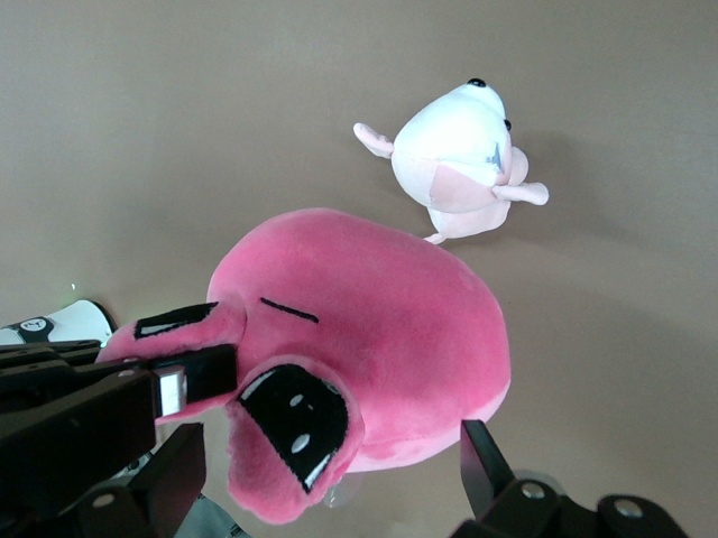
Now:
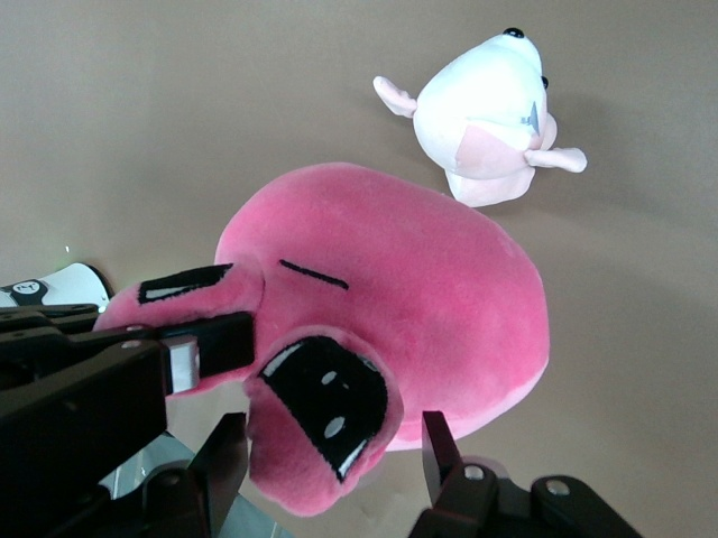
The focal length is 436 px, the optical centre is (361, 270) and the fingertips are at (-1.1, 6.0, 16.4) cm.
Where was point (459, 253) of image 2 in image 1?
[419, 289]
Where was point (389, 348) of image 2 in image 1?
[354, 374]
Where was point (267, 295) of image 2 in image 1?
[248, 329]
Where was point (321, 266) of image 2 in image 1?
[295, 303]
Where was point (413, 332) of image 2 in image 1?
[375, 359]
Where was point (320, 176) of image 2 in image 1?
[298, 222]
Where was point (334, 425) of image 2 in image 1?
[300, 442]
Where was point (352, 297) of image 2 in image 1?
[322, 330]
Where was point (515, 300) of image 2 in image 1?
[471, 330]
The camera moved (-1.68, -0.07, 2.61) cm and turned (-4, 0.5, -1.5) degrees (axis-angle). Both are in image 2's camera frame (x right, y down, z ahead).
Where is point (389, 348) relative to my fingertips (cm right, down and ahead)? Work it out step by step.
Match in image 1: (354, 374)
Lens distortion: small
With the camera's turn undone = (354, 374) rotated by (4, -0.5, 1.5) degrees = (348, 342)
Shift in x = 348 - 389 = -41 px
Pixels from centre = 348 - 361 = -13 px
Depth = (focal length * move right - pixels from centre * move ahead) / shift = (436 * (-1.68) - (-13) * 2.61) / (-41) = (-732.48 - (-33.93)) / (-41) = -698.55 / (-41) = 17.0 cm
Right of the camera = (x - centre x) * depth / focal length = (389 - 361) * 17.0 / 436 = 1.1 cm
Down from the camera = (y - centre y) * depth / focal length = (348 - 270) * 17.0 / 436 = 3.0 cm
Offset = (right, down, depth) - fingertips = (1.1, 3.0, 17.0) - (-1.1, 6.0, 16.4) = (2.2, -3.0, 0.6) cm
Between the fingers? no
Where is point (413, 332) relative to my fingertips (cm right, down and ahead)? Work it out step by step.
Match in image 1: (375, 359)
Lens distortion: small
With the camera's turn undone = (375, 359) rotated by (4, -0.5, 1.5) degrees = (369, 328)
Shift in x = 369 - 413 = -44 px
Pixels from centre = 369 - 361 = 8 px
Depth = (focal length * move right - pixels from centre * move ahead) / shift = (436 * (-1.68) - 8 * 2.61) / (-44) = (-732.48 - 20.88) / (-44) = -753.36 / (-44) = 17.1 cm
Right of the camera = (x - centre x) * depth / focal length = (413 - 361) * 17.1 / 436 = 2.0 cm
Down from the camera = (y - centre y) * depth / focal length = (332 - 270) * 17.1 / 436 = 2.4 cm
Offset = (right, down, depth) - fingertips = (2.0, 2.4, 17.1) - (-1.1, 6.0, 16.4) = (3.1, -3.6, 0.7) cm
Between the fingers? no
